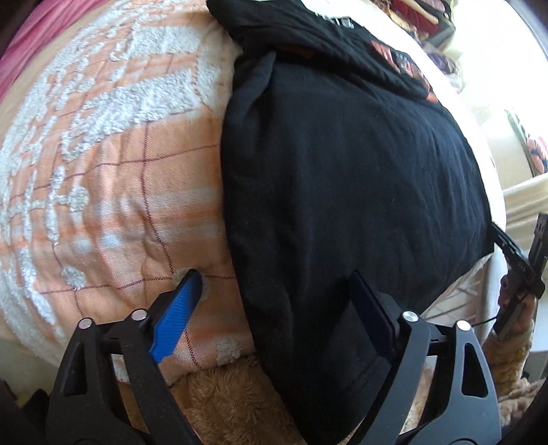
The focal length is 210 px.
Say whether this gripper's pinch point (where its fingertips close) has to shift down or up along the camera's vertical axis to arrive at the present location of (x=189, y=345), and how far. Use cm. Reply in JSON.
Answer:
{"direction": "down", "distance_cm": 3.3}

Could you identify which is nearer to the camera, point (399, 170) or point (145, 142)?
point (145, 142)

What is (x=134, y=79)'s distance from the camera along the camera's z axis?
0.119 metres

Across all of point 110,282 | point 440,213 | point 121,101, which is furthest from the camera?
point 440,213

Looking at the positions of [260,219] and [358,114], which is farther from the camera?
[358,114]

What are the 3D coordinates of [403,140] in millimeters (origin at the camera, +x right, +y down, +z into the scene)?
(115, -69, 153)

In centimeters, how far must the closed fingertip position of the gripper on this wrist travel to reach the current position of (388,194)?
9.6

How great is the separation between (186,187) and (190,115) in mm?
51

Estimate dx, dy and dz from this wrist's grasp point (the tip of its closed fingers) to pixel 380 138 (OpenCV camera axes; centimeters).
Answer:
(8.3, -9.7, 1.0)

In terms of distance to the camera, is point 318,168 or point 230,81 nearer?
point 318,168

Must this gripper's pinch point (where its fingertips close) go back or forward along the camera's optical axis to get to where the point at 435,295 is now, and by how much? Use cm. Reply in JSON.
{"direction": "forward", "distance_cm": 2.1}

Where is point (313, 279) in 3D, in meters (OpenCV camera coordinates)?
(0.020, 0.031, 0.102)

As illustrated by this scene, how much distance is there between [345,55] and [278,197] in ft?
0.572

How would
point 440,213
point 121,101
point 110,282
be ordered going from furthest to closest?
point 440,213 > point 121,101 > point 110,282

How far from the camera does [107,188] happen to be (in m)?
0.087

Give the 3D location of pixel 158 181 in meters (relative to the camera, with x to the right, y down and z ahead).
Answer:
(-0.060, -0.019, 0.097)

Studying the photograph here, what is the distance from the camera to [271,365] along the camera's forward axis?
0.272 ft

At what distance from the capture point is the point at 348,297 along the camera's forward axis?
0.110 m

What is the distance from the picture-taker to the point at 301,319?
0.096 metres

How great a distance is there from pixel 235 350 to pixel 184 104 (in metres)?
0.152

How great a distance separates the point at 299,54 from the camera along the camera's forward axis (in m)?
0.153

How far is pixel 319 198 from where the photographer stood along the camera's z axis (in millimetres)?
109

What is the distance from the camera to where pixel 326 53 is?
145 millimetres

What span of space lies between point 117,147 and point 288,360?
14.9 cm

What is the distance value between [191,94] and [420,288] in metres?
0.234

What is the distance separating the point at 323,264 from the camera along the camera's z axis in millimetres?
106

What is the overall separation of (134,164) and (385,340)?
0.476 feet
